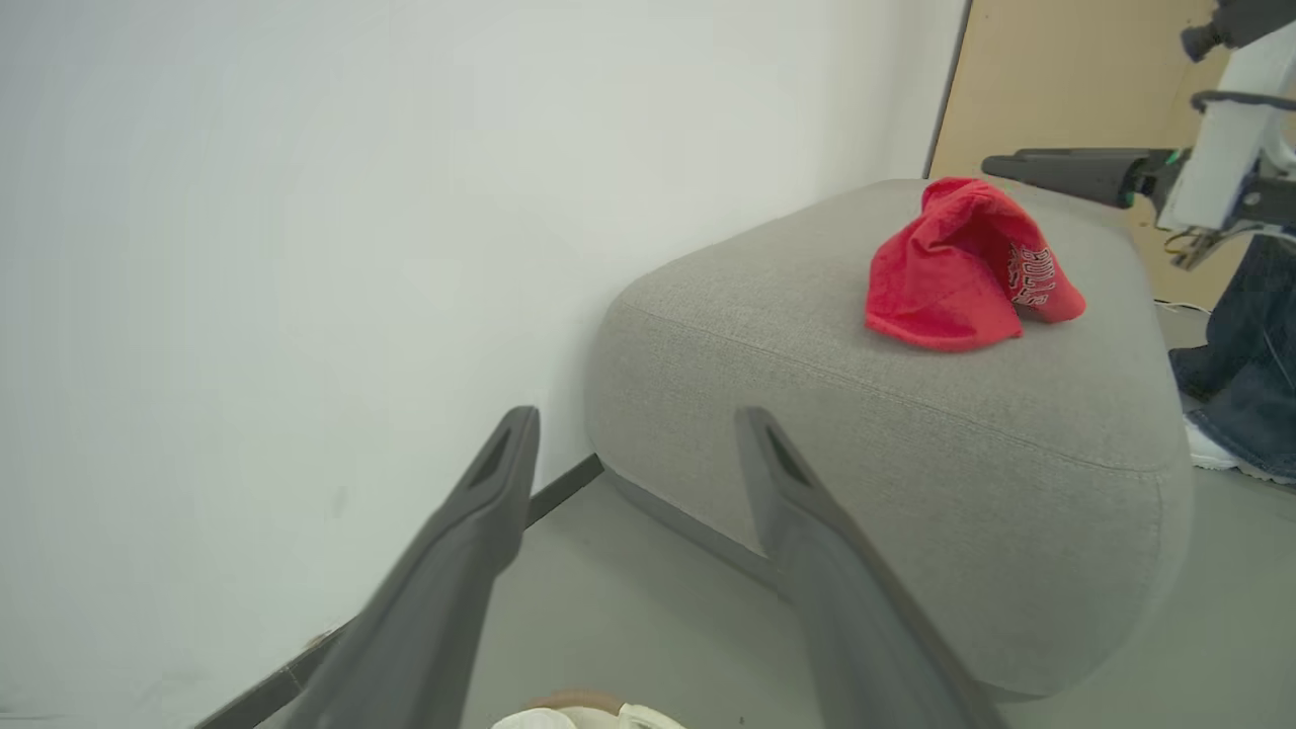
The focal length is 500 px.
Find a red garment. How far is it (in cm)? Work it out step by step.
Location: (969, 264)
Opposite edges: (932, 183), (986, 346)
Apparent size = √((986 − 932)² + (346 − 183)²) = 172 px
True size ≈ 14.2 cm
Distance = focal length × true size / apparent size = 500 × 14.2 / 172 = 41.3 cm
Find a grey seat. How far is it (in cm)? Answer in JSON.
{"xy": [996, 454], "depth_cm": 35.9}
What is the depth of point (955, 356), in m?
0.406
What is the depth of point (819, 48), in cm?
85.4
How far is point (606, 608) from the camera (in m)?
0.585
